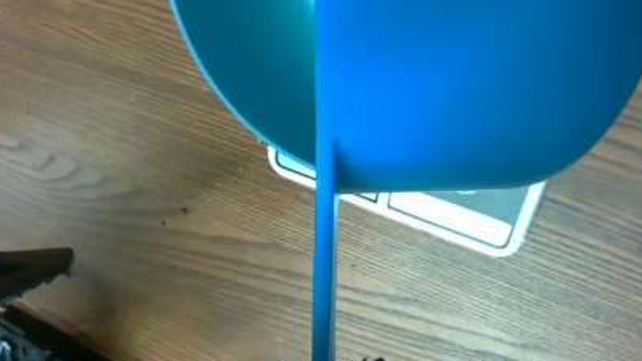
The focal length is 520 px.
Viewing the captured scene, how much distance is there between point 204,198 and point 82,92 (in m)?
0.12

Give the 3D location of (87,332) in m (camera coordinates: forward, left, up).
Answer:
(0.514, 0.232, -0.152)

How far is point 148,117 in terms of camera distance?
0.38 meters

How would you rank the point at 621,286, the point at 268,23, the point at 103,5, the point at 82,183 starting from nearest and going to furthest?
1. the point at 268,23
2. the point at 621,286
3. the point at 103,5
4. the point at 82,183

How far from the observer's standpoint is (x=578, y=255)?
265 millimetres

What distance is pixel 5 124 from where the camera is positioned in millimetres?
456

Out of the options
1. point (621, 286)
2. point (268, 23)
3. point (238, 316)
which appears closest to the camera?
point (268, 23)

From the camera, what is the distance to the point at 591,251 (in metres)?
0.26

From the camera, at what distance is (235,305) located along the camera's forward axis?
1.309ft

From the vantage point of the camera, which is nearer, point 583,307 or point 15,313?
point 583,307

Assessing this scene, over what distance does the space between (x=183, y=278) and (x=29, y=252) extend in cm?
19.3

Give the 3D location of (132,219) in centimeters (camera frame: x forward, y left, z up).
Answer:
(42.1, 15.1, -3.1)

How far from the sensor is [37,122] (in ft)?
1.42

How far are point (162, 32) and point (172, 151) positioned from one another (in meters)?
0.08

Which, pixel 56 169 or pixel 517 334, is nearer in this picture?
pixel 517 334

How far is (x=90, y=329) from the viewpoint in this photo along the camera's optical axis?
0.51 meters

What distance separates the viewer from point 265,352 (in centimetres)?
40.1

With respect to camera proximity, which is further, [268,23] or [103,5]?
[103,5]

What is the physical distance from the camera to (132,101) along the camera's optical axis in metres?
0.38

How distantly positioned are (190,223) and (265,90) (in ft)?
0.67

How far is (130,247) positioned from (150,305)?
5.5cm

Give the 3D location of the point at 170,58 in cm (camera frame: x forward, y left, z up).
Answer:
(34.7, 9.8, 7.9)

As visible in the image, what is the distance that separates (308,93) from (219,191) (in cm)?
16.5
